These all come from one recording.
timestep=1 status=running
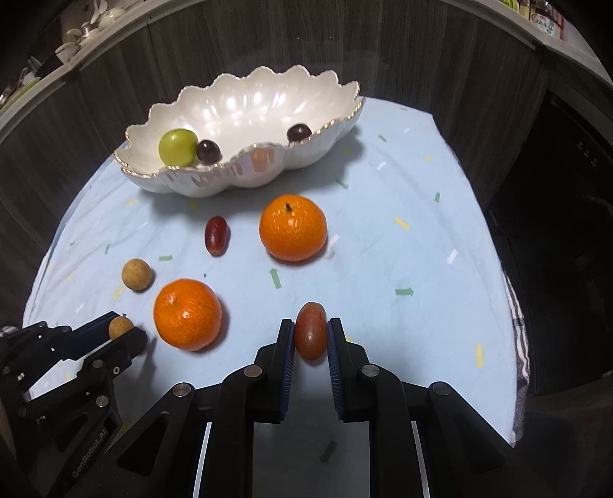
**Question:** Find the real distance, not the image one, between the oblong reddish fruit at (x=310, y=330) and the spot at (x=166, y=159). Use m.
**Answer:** 0.236 meters

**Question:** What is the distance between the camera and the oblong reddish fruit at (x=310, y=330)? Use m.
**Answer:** 0.108 meters

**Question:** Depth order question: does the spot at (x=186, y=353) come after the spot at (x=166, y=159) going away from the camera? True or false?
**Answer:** false

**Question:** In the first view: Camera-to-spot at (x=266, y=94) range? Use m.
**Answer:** 0.282 meters

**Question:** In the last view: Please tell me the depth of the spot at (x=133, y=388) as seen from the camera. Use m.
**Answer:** 0.116 meters

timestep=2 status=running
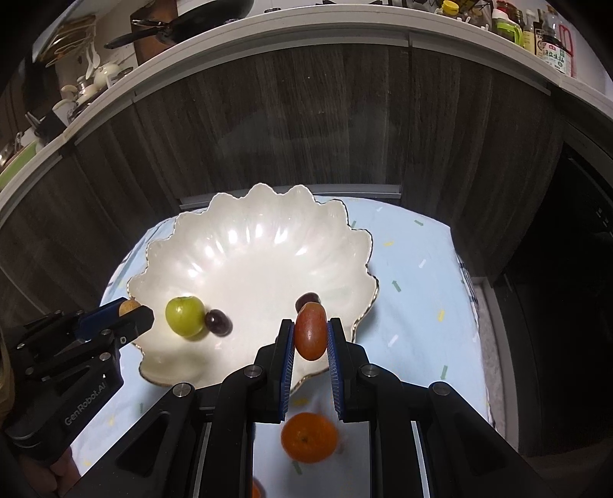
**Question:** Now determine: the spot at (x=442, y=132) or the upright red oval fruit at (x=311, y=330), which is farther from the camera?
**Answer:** the spot at (x=442, y=132)

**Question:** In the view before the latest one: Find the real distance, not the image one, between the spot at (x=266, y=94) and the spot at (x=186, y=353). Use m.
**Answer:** 0.346 meters

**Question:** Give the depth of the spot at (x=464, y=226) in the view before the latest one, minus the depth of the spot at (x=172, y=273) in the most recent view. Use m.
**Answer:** -0.107 meters

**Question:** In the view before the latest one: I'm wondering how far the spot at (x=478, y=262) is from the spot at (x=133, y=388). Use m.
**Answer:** 0.278 meters

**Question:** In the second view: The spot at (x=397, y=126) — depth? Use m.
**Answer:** 0.375 meters

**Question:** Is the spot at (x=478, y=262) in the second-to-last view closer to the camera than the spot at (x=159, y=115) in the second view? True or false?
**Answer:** true

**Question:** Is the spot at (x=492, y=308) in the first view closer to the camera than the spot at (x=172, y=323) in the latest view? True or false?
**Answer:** true

